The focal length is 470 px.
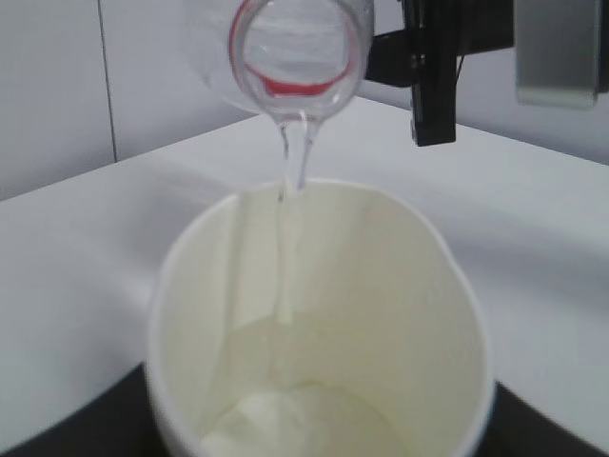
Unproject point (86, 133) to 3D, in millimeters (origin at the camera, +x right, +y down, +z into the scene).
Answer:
(-182, -66, 393)

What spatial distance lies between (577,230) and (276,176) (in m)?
0.261

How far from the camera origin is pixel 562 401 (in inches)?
9.14

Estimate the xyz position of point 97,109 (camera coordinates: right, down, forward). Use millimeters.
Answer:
(-173, -87, 393)

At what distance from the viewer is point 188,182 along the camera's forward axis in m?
0.396

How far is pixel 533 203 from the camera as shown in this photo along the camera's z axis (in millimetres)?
436

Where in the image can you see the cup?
[380, 286]

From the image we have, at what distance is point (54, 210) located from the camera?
13.13 inches

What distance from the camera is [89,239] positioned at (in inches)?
12.13

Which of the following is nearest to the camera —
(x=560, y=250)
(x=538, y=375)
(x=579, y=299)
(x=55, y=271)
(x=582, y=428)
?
(x=582, y=428)

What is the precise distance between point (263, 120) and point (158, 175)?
0.638ft

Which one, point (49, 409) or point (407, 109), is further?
point (407, 109)

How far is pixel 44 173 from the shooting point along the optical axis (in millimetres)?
374

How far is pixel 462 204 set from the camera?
1.368ft

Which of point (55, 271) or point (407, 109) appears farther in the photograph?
point (407, 109)

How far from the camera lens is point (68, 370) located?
0.216 m

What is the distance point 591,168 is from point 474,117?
0.532ft
